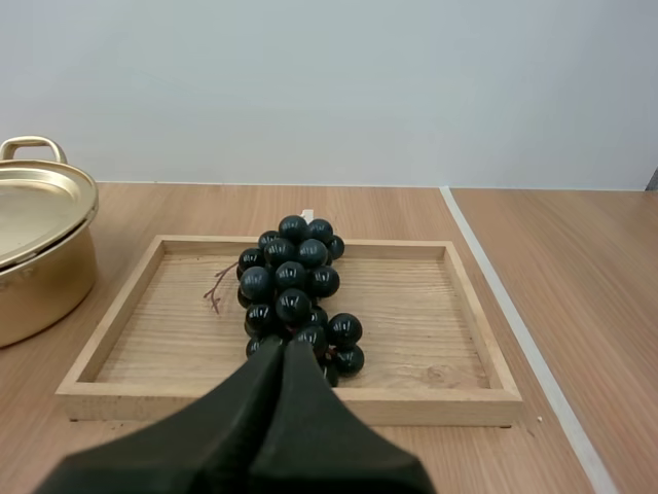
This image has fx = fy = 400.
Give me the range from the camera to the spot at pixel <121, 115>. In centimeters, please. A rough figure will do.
about 44 cm
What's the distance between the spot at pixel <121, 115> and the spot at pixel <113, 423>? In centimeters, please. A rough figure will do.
about 34 cm
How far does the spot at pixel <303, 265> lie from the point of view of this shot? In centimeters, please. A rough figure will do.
about 26 cm
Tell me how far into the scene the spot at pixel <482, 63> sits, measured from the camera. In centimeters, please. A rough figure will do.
about 41 cm
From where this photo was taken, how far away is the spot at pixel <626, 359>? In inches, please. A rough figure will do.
about 11 in
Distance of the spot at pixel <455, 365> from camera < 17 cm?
no
